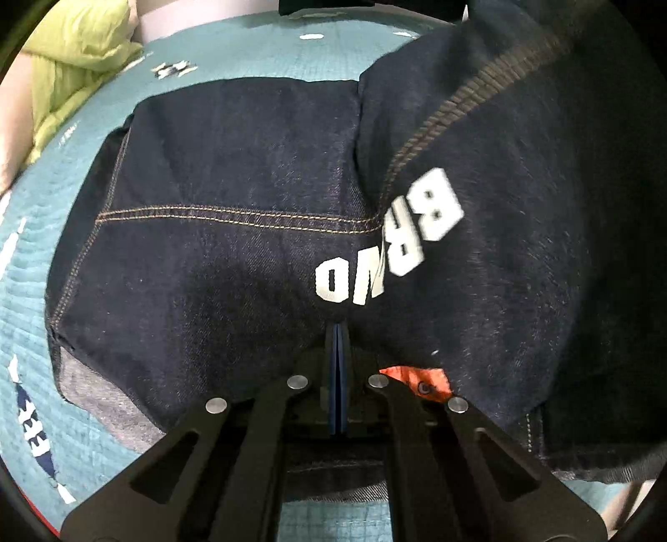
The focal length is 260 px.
Compute the depth of the spot at (154, 165) in camera coordinates. I need it in cm. Answer in a sentence.
Measured from the camera, the spot at (154, 165) is 16 cm away.
Find the depth of the spot at (304, 237). I need it in cm. Answer in a sentence.
Along the camera's viewing axis, the spot at (304, 237) is 15 cm out.
I'm checking: the spot at (279, 201) further than 11 cm from the camera? (yes/no)
yes
The spot at (225, 299) vs the spot at (129, 171): is the first one farther from the camera? (yes/no)
no
Say how far the spot at (154, 200) is from the spot at (304, 237). I need it in cm. Reply in plain English.
Straight-line distance, the spot at (154, 200) to the spot at (304, 237): 12 cm.
What's the z-distance of the spot at (154, 200) from the camera in cm? Answer in a sentence.
The photo places the spot at (154, 200) at a depth of 15 cm.
Tell me the distance from the camera to the spot at (178, 127). I need it in cm. Answer in a sentence.
In camera coordinates, the spot at (178, 127) has a depth of 17 cm.
